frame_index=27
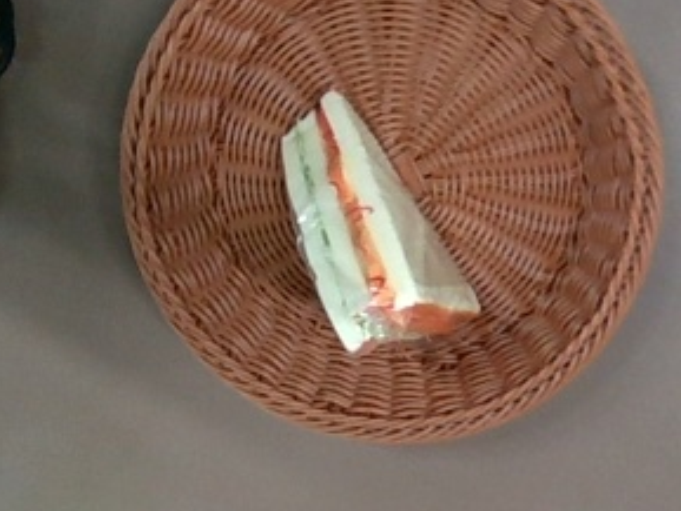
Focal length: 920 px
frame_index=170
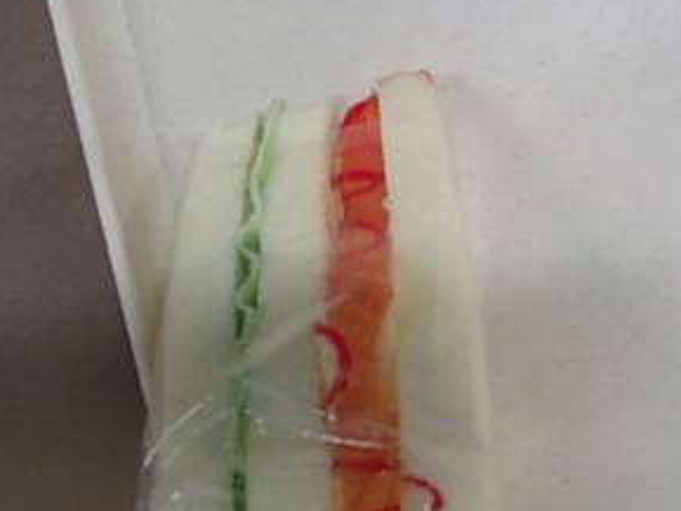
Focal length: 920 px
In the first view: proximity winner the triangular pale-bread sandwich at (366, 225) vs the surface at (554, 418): The triangular pale-bread sandwich at (366, 225)
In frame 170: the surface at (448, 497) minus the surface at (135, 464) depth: -7cm
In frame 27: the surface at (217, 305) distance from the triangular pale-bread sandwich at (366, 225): 13cm
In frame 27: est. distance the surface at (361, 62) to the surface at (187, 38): 9cm
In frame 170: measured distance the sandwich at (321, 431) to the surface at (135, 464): 8cm
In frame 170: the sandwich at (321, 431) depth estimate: 14cm
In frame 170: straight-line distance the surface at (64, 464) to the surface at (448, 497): 11cm
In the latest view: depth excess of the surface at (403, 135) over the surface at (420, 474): 3cm
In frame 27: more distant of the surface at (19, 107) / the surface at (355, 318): The surface at (19, 107)
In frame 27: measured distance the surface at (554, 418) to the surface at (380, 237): 20cm
